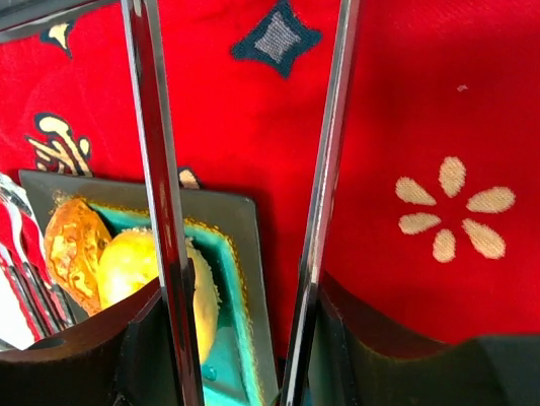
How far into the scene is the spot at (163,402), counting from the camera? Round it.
Around 10 centimeters.

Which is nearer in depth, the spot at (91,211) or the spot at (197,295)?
The spot at (197,295).

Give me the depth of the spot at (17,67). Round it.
Around 25 centimeters.

